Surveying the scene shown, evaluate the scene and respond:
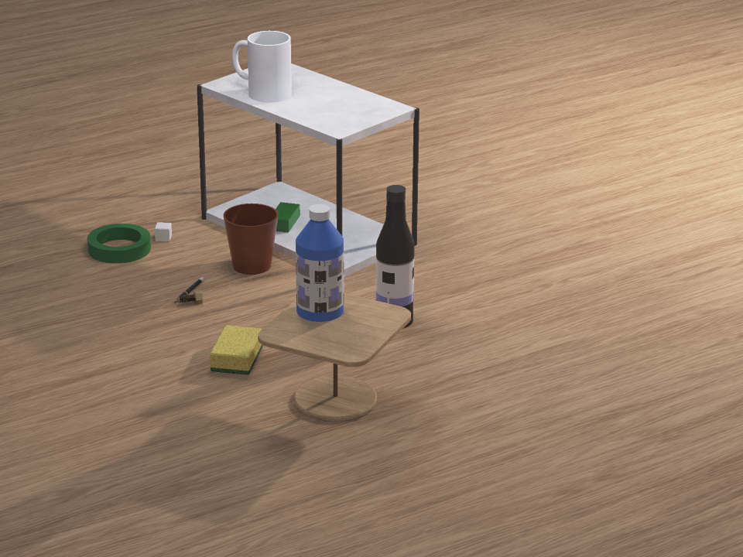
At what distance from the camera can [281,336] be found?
2801mm

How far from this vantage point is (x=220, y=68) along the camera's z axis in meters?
4.109

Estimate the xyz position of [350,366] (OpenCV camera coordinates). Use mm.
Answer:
(-29, 123, 2738)

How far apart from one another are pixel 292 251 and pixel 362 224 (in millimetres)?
157

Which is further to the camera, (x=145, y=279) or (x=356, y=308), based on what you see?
(x=145, y=279)

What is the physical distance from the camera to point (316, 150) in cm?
372.6

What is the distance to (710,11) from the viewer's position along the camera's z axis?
175.25 inches

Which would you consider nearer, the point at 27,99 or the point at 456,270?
the point at 456,270

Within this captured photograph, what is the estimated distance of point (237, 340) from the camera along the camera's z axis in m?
2.990

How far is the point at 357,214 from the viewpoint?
3.438 meters

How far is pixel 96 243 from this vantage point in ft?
10.849

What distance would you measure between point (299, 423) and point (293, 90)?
717 millimetres

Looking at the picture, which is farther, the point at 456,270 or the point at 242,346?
the point at 456,270

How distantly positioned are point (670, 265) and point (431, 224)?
0.429 metres

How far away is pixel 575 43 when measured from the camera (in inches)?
167.56

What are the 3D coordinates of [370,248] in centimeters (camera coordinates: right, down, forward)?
(-0.2, -5.1, 331.7)

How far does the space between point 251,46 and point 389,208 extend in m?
0.420
